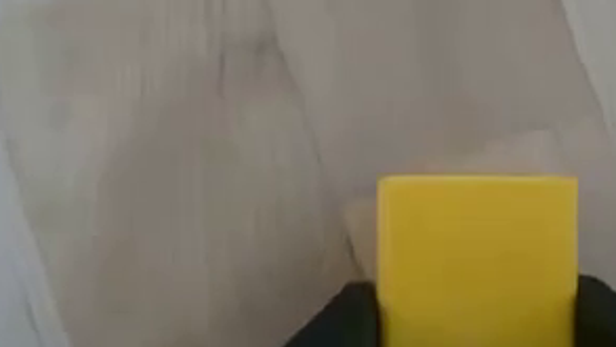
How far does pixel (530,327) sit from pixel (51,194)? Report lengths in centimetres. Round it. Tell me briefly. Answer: 8 cm
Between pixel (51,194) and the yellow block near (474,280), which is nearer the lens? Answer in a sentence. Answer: The yellow block near (474,280) sits closer.
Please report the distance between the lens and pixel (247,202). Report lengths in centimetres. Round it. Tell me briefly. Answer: Roughly 11 cm.
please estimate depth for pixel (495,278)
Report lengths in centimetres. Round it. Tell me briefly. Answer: Approximately 9 cm.
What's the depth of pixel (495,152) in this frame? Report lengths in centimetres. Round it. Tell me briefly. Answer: About 11 cm from the camera.
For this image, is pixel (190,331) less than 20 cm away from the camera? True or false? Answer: true
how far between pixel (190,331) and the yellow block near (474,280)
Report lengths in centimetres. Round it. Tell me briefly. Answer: Approximately 5 cm.
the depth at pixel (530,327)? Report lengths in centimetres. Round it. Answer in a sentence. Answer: I'd estimate 9 cm.
